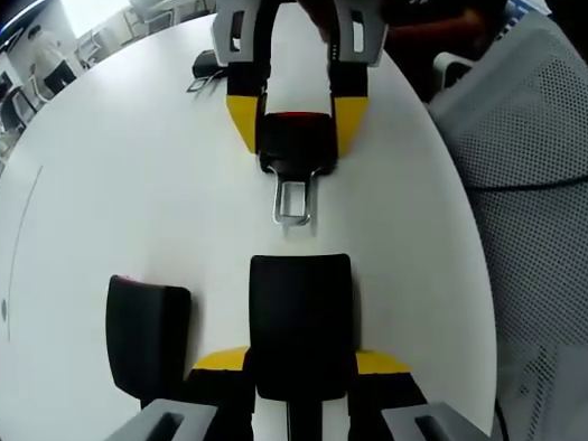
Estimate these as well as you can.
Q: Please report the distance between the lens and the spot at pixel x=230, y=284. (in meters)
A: 0.132
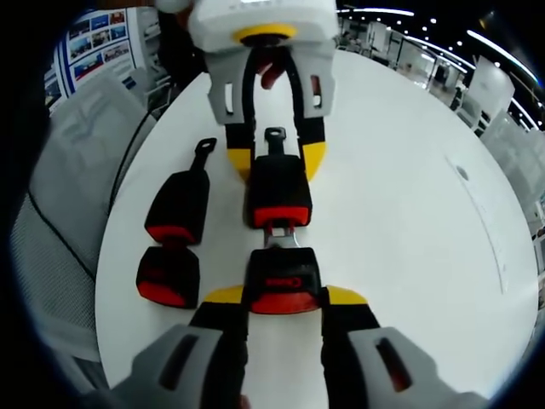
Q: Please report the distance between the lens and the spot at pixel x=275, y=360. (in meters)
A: 0.098
